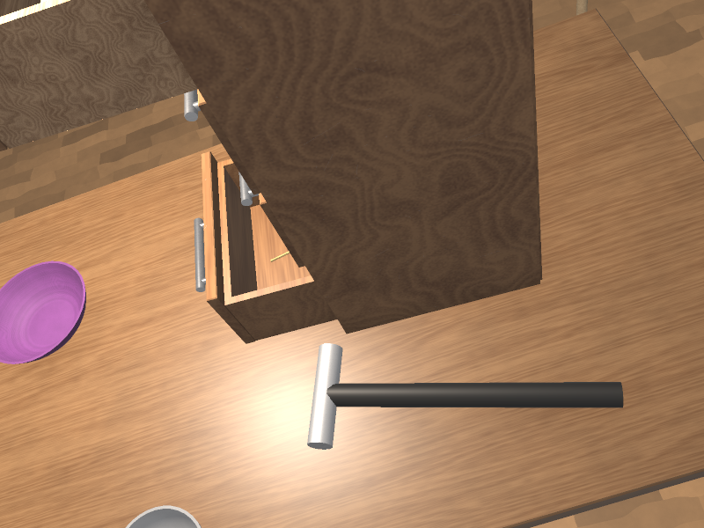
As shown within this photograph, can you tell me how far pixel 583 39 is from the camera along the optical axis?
92.0 cm

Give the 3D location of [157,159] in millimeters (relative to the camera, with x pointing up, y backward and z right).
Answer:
(346, -2251, -647)

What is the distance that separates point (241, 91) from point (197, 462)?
448mm

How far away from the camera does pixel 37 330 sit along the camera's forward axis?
0.89m

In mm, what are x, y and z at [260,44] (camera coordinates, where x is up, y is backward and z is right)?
(141, -435, -58)

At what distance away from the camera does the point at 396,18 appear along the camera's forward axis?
434 mm

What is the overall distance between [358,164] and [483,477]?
334 mm

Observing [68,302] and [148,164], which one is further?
[148,164]

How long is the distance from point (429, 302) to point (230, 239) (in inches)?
9.28

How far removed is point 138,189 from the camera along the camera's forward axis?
0.99 m

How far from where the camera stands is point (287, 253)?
84.1 centimetres

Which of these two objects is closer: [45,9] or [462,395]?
[45,9]

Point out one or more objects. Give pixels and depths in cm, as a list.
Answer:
- bowl (40, 311): 91.0 cm

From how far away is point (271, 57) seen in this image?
0.45 meters

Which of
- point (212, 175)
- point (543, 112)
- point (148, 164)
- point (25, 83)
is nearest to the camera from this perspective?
point (25, 83)

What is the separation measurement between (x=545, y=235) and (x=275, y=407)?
0.36 m

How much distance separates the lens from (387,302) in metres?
0.73

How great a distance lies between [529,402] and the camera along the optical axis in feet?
2.19
